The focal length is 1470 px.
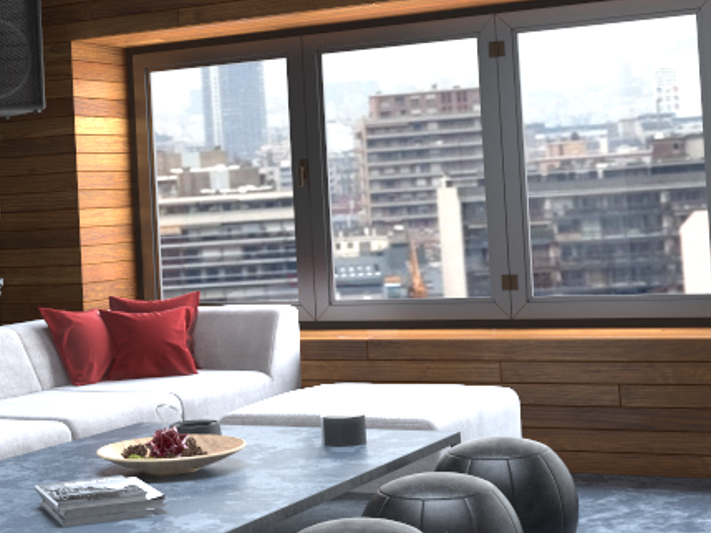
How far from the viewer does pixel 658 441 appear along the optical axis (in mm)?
5796

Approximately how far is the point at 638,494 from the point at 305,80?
2.52m

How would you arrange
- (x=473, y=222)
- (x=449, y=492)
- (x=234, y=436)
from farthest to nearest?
(x=473, y=222) > (x=234, y=436) > (x=449, y=492)

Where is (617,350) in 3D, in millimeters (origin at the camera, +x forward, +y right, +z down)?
(5844, 1019, 322)

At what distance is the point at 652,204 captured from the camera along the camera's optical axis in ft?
20.4

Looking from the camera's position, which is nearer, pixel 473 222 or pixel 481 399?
pixel 481 399

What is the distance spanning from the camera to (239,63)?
703 cm

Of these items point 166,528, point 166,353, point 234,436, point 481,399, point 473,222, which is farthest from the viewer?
point 473,222

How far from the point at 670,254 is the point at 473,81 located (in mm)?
1142

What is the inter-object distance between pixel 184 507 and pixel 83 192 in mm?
3754

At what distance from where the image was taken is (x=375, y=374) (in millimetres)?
6299

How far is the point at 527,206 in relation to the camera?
6.46 meters

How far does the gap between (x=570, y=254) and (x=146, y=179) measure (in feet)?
7.17

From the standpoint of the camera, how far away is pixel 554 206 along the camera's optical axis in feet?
21.0

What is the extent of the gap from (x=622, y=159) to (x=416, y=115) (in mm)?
961

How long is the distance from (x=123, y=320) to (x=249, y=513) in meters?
2.93

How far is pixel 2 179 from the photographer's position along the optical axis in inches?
279

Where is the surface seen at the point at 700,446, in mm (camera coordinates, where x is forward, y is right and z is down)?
(5732, 1306, 678)

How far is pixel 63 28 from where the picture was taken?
6891 mm

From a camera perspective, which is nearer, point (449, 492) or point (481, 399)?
point (449, 492)

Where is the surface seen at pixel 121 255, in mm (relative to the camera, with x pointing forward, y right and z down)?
(7224, -1155, -53)

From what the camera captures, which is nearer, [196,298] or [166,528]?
[166,528]

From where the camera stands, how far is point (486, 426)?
493 cm
